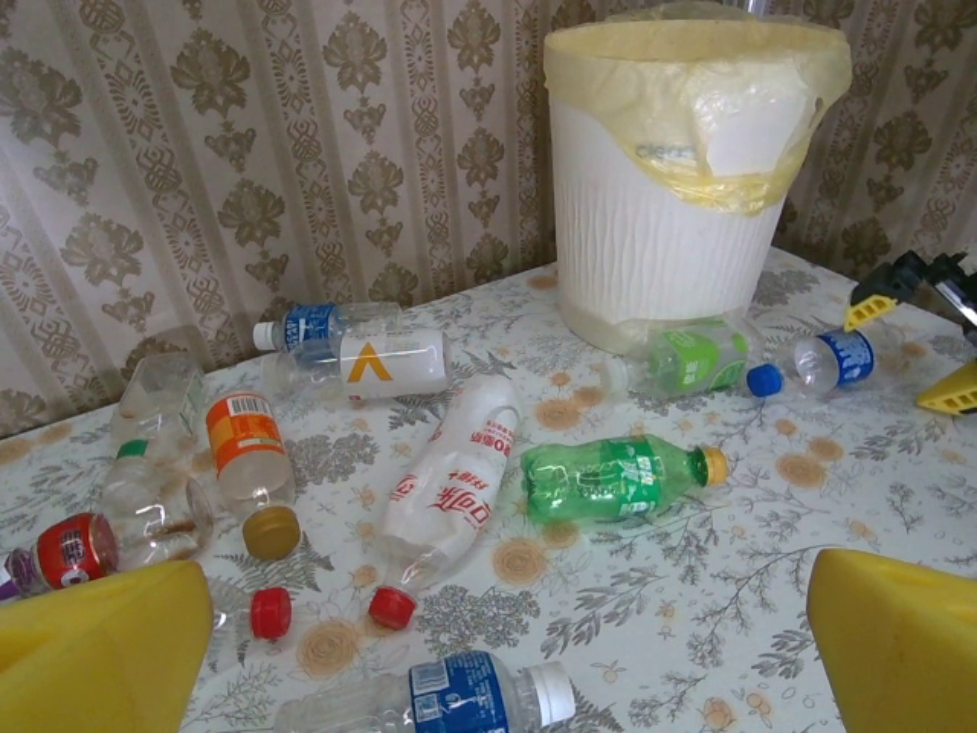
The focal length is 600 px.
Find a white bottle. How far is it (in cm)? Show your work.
Position in the image: (463, 694)
Edges: (318, 692), (571, 692)
Span in pixels = 571 - 318 = 253 px
Physical span ≈ 14.3 cm
Depth = focal length * physical span / span in pixels = 600 * 14.3 / 253 = 33.9 cm
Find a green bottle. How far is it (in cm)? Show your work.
Position in the image: (615, 477)
Edges: (525, 486), (727, 467)
Span in pixels = sqrt((727 - 525)^2 + (486 - 467)^2) = 203 px
Physical span ≈ 16.0 cm
Depth = focal length * physical span / span in pixels = 600 * 16.0 / 203 = 47.3 cm
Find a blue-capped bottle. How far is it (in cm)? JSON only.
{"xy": [840, 359], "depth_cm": 55.6}
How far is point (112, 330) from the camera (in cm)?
60.0
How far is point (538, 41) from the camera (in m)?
0.703
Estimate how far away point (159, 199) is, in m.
0.566
